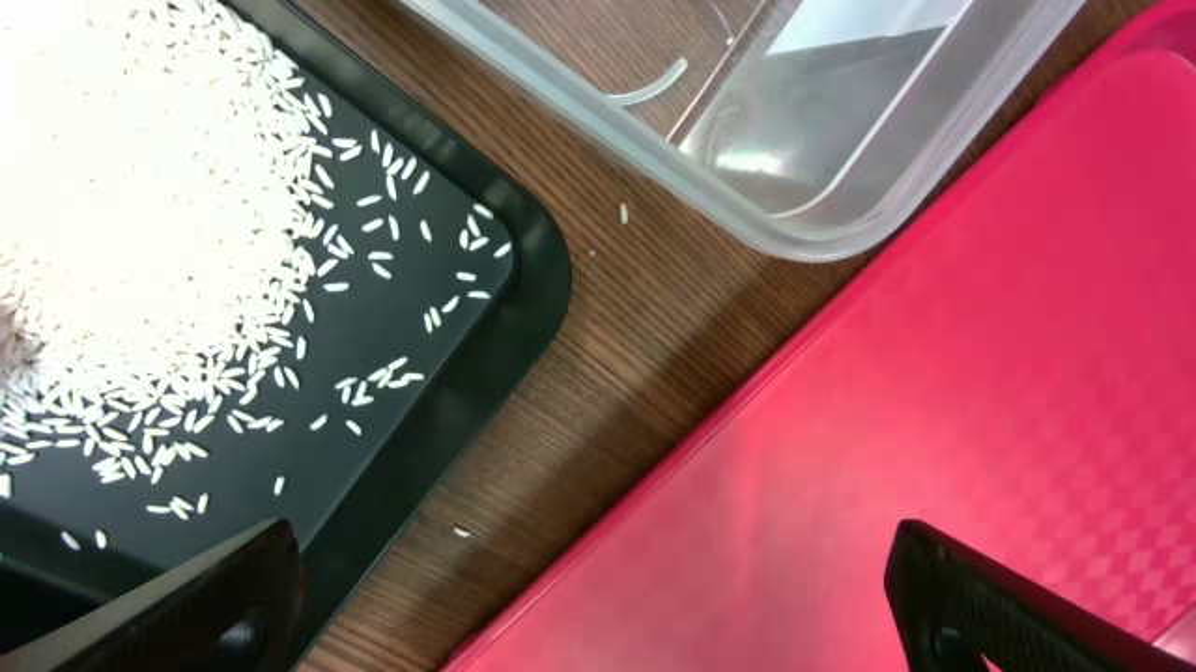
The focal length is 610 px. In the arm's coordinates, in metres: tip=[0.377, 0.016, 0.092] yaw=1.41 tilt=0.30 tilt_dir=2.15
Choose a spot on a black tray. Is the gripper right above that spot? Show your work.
Black tray: pixel (505, 280)
Where the gripper would land: (525, 365)
Gap right in the image ≈ -0.005 m
Gap up in the image ≈ 0.027 m
Image right, in the arm's axes = (cos(yaw), sin(yaw)) = (cos(1.41), sin(1.41)) = (0.160, 0.987)
Image up, in the arm's axes = (-sin(yaw), cos(yaw)) = (-0.987, 0.160)
Move = gap right · image right + gap up · image up = -0.005 · (0.160, 0.987) + 0.027 · (-0.987, 0.160) = (-0.027, -0.001) m
Goal = tip + move = (0.377, 0.016) + (-0.027, -0.001) = (0.350, 0.015) m
Distance to move = √((-0.027)² + (-0.001)²) = 0.027 m
Lined up (within 0.02 m)? 0.027 ≥ 0.02, so no
